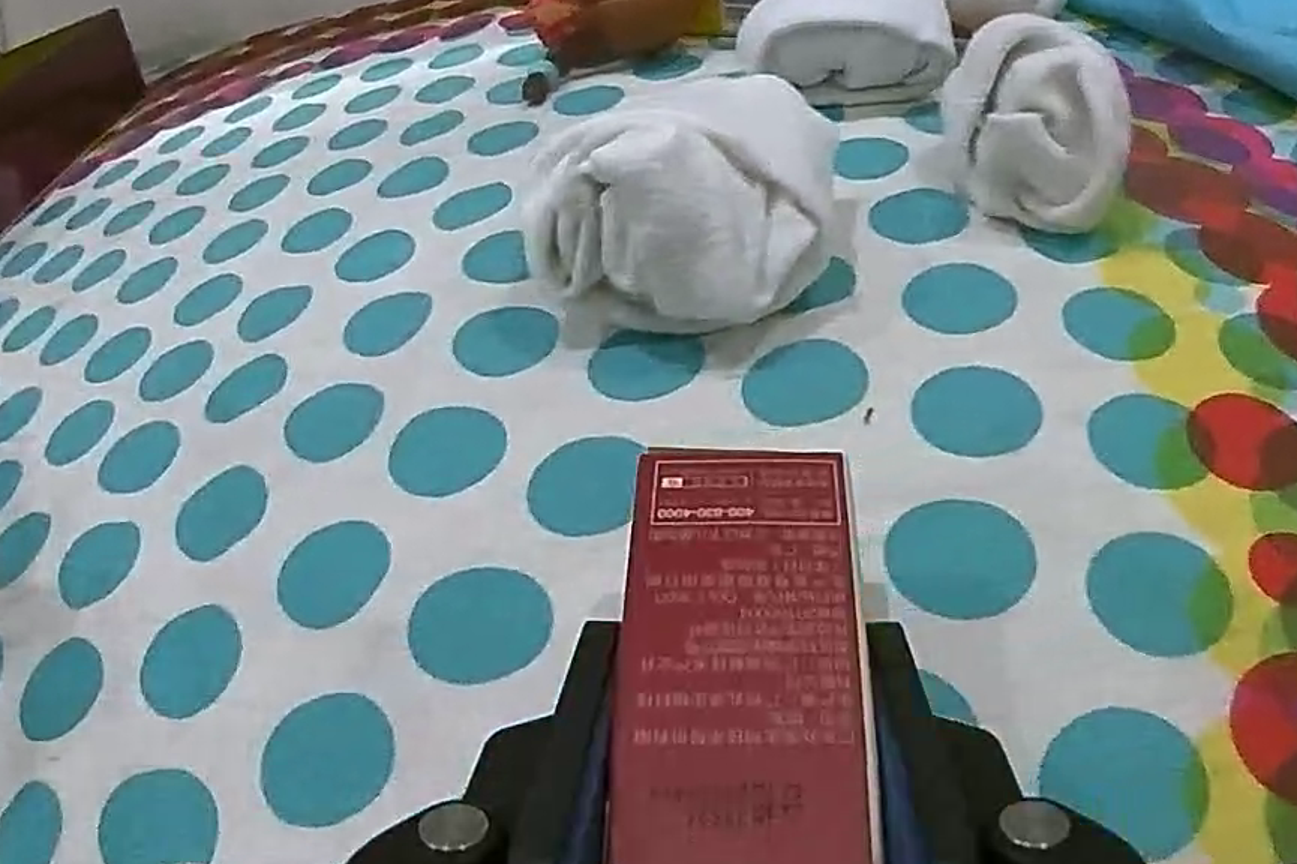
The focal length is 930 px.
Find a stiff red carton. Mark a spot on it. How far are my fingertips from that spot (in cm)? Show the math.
Where the fingertips would meet: pixel (747, 671), depth ~ 12.9 cm
Stiff red carton: pixel (739, 674), depth ~ 9.5 cm
Forward = object depth - fingertip depth = 9.5 - 12.9 = -3.4 cm
Right of the fingertips ~ -0.1 cm
Down from the fingertips ~ -0.9 cm
Total distance = sqrt(forward**2 + right**2 + down**2) = sqrt((-3.4)**2 + (-0.1)**2 + (-0.9)**2) = 3.5 cm
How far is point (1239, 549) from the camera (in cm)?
13.7
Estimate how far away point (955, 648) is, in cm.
13.2
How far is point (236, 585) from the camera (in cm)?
15.6
